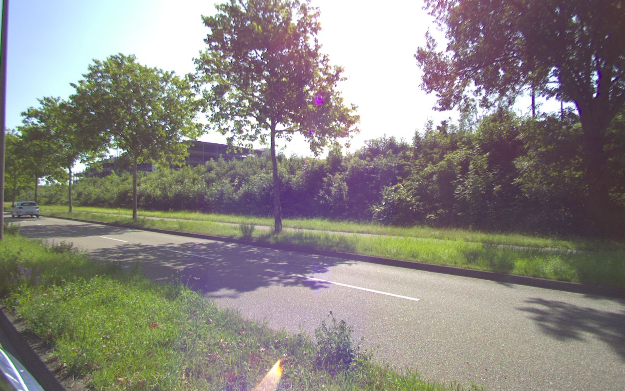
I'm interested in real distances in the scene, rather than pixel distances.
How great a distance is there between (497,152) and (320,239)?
1559cm

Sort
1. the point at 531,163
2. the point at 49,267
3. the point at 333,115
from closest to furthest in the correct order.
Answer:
the point at 49,267
the point at 333,115
the point at 531,163

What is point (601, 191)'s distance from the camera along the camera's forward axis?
55.0ft

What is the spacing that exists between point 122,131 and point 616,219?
94.0ft

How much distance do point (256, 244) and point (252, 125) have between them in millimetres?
7324

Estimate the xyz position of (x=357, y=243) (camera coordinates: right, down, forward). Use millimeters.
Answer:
(1483, 1548, 11838)

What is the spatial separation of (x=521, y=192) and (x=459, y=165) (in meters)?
4.24

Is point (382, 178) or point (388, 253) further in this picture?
point (382, 178)

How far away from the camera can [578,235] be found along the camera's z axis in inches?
654

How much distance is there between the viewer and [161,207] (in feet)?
138

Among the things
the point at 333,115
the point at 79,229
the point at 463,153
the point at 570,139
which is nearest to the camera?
the point at 333,115

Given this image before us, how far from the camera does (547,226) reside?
17.8 meters

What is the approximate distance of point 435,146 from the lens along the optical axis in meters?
29.0

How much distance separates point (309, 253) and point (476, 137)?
60.7ft

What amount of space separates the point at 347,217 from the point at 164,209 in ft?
85.9

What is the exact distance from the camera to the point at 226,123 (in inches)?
698

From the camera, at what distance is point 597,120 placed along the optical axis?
16794mm

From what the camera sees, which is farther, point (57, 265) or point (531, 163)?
point (531, 163)

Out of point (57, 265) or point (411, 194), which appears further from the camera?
point (411, 194)

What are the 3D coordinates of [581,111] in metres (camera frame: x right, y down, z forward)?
(12.44, -3.76, 17.04)

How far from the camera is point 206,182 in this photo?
43684 mm

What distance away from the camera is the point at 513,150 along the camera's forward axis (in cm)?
2263

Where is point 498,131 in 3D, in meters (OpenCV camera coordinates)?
(12.00, -4.05, 23.51)
